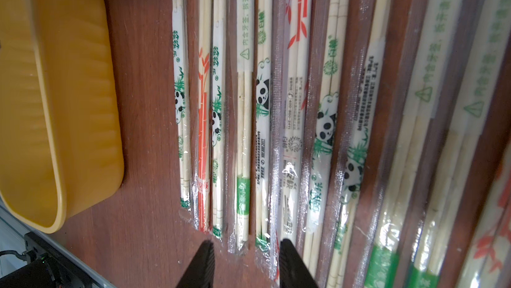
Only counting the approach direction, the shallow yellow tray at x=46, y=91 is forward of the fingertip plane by 86 millimeters.
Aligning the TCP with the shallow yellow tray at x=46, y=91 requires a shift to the left.
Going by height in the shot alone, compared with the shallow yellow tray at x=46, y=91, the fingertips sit lower.
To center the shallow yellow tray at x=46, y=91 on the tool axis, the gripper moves 151 millimeters left and 47 millimeters up.
